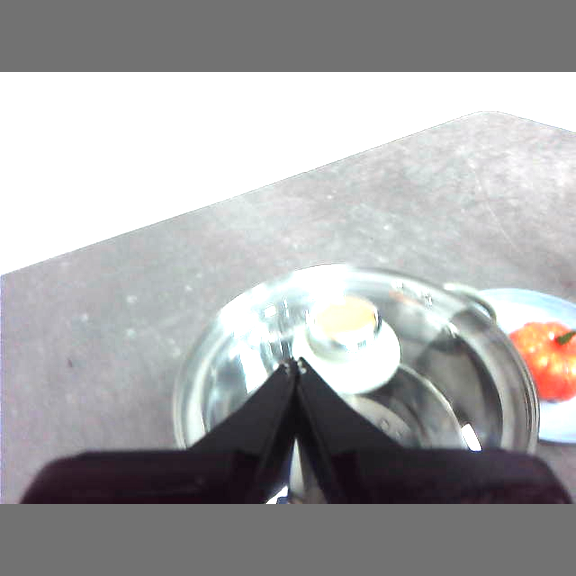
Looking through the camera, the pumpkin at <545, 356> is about 15 in away.
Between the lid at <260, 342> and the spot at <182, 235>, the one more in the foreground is the lid at <260, 342>.
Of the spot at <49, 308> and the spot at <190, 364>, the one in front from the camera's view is the spot at <190, 364>.
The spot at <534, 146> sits 34 in from the camera.
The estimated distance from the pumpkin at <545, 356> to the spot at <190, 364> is 13 in.
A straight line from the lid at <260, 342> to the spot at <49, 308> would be 16 in long.
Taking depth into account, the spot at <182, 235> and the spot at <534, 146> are 30 in apart.
